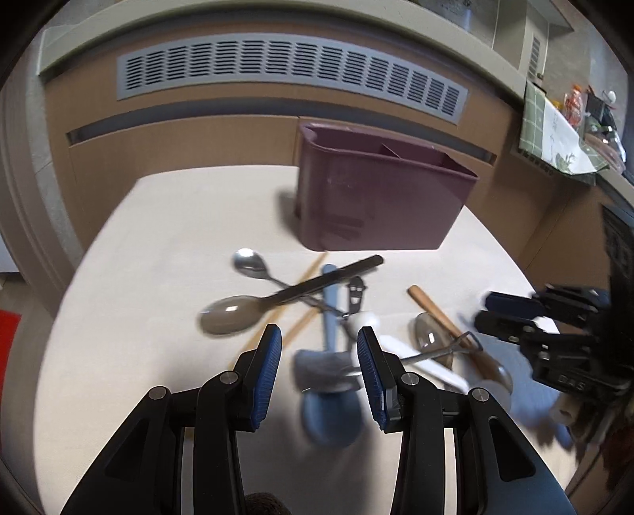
Compute the depth of pixel (141, 276) in camera coordinates.
Answer:
roughly 18.2 cm
Depth order question: does pixel (283, 365) come after pixel (274, 205) going away from the camera? (Y/N)
Answer:
N
How far is pixel (342, 375) from where the picture was taken?
Answer:
roughly 14.7 cm
Give me the direct distance from pixel (179, 344) to pixel (141, 276).
Answer:
roughly 8.5 cm
Estimate how far from the lens the blue spoon at (332, 403) is.
Answer:
roughly 13.6 cm
